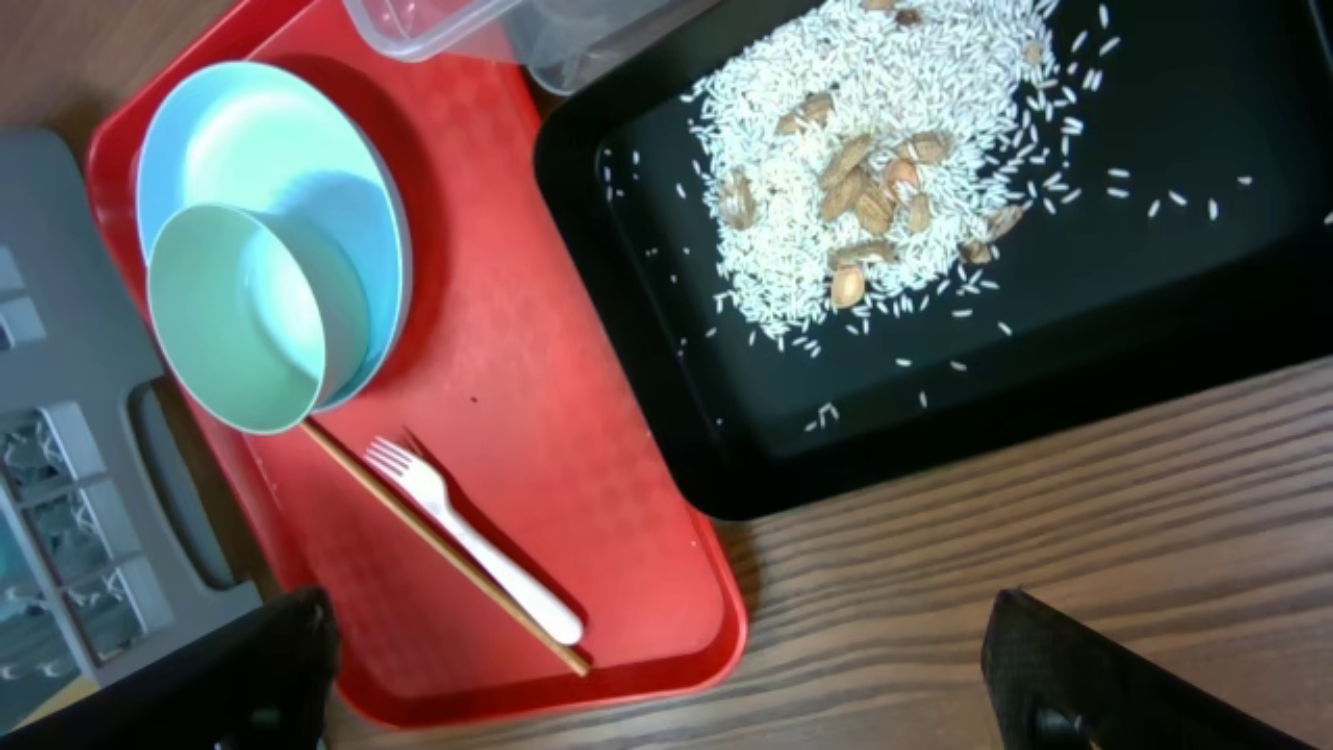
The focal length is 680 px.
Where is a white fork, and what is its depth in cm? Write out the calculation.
Pixel: (400, 465)
Endpoints: (375, 441), (579, 635)
Size in the image = √((579 − 375)² + (635 − 441)²) = 282 px
True size ≈ 16.0 cm
Depth = focal length × true size ÷ size in the image = 680 × 16.0 ÷ 282 = 38.6 cm
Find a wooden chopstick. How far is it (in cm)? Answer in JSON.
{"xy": [455, 555], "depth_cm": 38.8}
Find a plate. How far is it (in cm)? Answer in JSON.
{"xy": [257, 146], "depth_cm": 36.0}
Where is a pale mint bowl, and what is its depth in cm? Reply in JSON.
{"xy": [257, 298], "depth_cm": 38.7}
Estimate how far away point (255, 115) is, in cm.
35.2
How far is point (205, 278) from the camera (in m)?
0.37
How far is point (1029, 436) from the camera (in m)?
0.24
